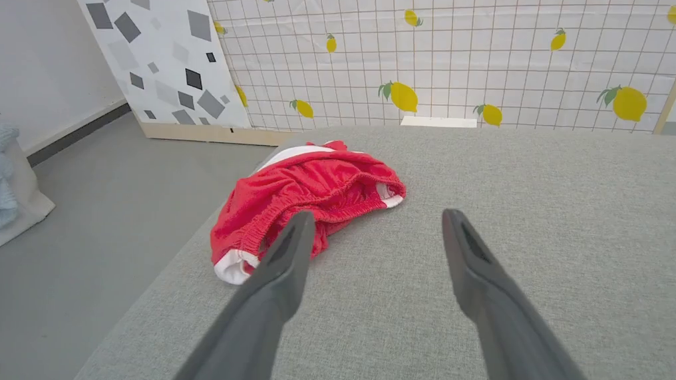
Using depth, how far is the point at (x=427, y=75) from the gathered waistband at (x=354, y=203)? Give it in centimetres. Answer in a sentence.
From the point at (x=427, y=75) to the gathered waistband at (x=354, y=203) it is 71.9 cm.
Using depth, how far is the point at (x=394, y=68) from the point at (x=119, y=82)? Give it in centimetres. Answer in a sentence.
From the point at (x=394, y=68) to the point at (x=119, y=82) it is 109.2 cm.
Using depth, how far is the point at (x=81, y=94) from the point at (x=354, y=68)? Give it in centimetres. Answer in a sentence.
From the point at (x=81, y=94) to the point at (x=354, y=68) it is 142.3 cm.
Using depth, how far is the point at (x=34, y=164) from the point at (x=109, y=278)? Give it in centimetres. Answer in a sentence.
From the point at (x=34, y=164) to the point at (x=109, y=278) it is 103.4 cm.
